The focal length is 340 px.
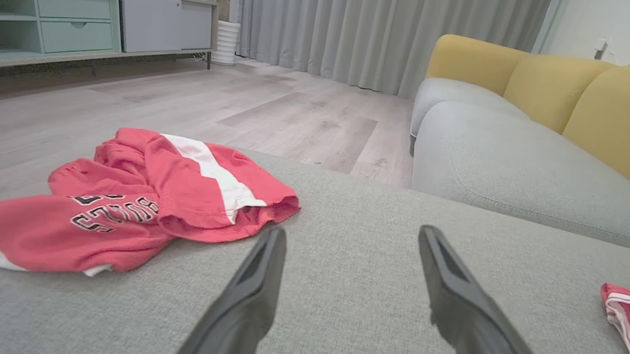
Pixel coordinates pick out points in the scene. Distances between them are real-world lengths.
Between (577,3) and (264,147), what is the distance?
8.703 feet

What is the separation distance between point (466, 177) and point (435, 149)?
0.961 ft

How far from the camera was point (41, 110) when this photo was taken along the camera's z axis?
1.543 m

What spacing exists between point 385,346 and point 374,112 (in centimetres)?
261.2

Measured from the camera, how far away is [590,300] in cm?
26.6

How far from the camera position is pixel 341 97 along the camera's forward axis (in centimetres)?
298.3

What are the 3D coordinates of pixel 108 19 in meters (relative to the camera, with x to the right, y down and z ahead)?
(-1.082, -0.827, 1.963)

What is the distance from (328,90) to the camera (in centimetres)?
317.3

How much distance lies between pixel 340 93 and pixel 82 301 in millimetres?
3075

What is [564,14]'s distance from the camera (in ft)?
8.663

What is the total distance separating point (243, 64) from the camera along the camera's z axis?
361.4 cm

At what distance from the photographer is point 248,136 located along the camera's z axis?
1660mm

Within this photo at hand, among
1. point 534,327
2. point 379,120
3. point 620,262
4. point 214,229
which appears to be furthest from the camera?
point 379,120

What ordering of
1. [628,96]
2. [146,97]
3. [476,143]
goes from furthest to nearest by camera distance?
[146,97] → [628,96] → [476,143]

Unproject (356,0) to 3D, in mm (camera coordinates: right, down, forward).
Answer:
(423, -1741, 3497)

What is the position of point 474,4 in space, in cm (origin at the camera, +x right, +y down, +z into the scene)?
(152.2, -164.9, 323.8)

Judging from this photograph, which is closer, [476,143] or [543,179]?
[543,179]

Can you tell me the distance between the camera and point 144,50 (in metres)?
2.249

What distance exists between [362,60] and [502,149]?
3080 mm

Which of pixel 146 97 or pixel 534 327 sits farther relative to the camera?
pixel 146 97

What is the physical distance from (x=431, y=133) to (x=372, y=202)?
0.861 m

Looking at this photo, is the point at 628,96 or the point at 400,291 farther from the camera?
the point at 628,96

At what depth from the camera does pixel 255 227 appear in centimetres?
29.7
